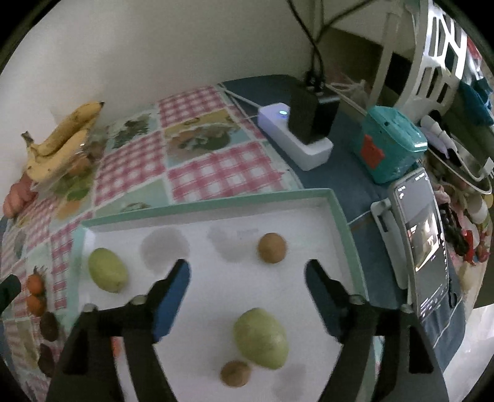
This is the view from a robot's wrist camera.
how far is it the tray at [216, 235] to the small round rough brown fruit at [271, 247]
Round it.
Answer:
6 centimeters
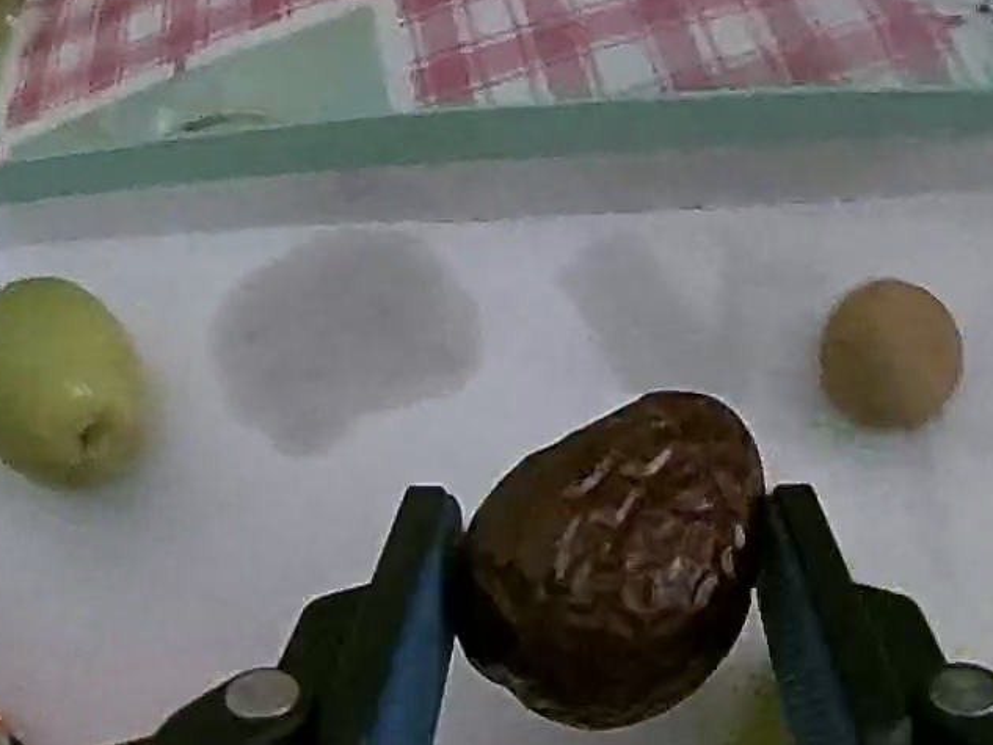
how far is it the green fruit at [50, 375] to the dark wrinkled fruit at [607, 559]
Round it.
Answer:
12 centimeters
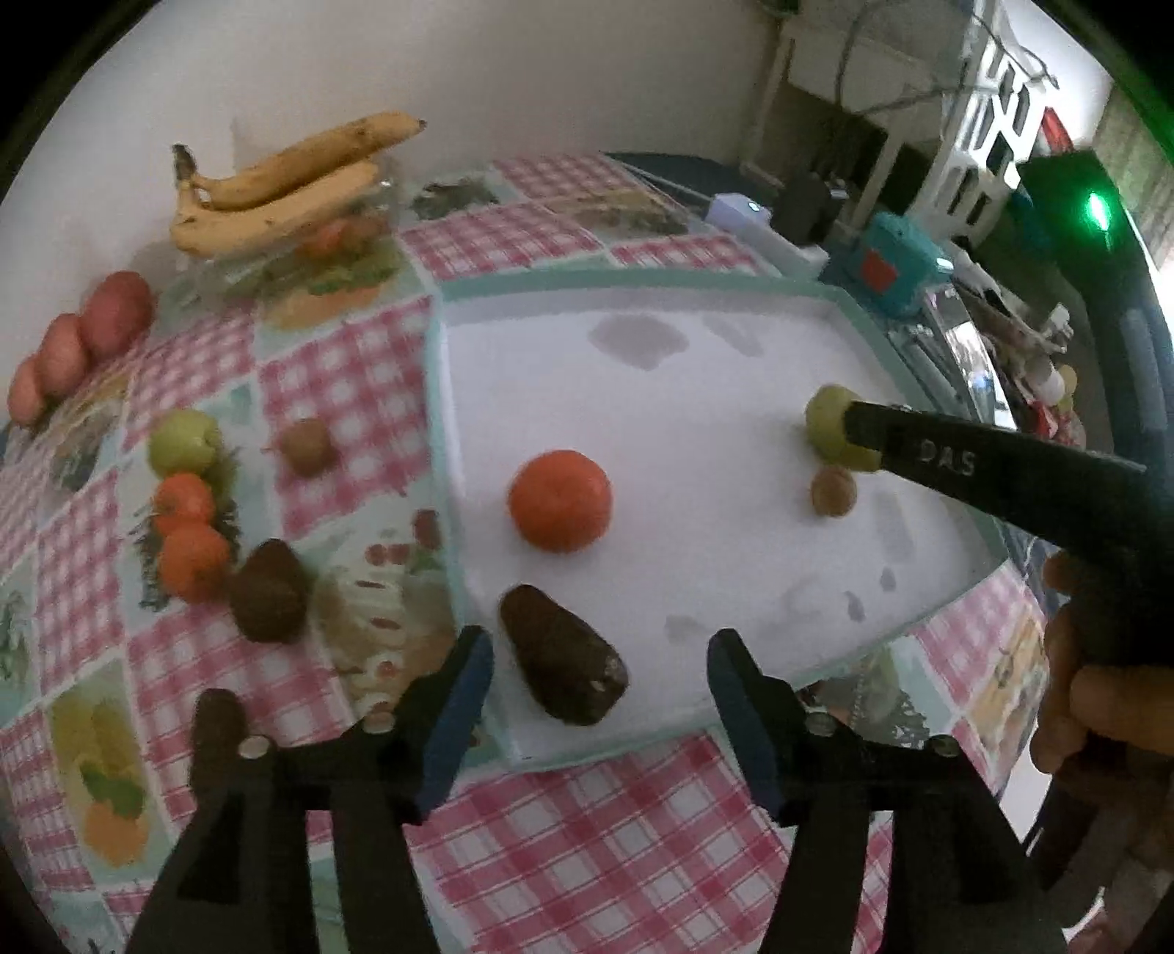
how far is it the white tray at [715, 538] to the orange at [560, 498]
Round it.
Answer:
8 centimeters
